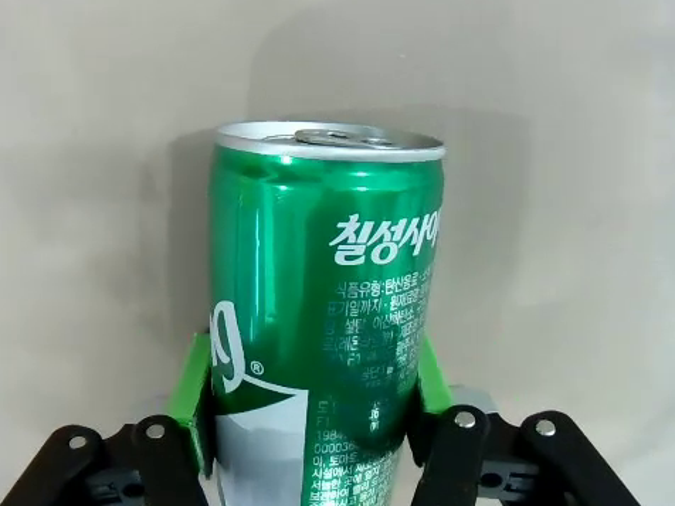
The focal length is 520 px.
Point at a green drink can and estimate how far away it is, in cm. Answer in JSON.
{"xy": [326, 209], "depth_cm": 9.4}
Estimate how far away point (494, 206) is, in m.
0.146
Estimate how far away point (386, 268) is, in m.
0.100
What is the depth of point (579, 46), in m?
0.135
